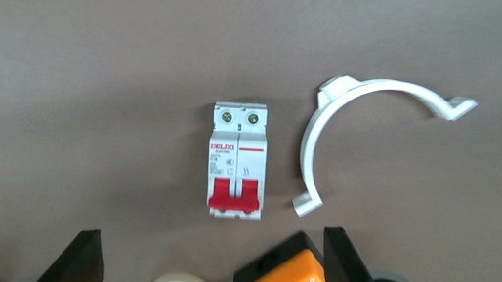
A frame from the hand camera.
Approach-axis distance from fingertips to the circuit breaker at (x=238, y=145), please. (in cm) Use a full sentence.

Along the tool axis, the circuit breaker at (x=238, y=145) sits beyond the tool tip by 7.3 cm.

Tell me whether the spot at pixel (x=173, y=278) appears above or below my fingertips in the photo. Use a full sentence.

The spot at pixel (x=173, y=278) appears below the fingertips in the photo.

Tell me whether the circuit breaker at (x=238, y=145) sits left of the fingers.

No

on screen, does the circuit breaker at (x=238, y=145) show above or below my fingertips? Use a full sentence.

The circuit breaker at (x=238, y=145) appears above the fingertips in the picture.

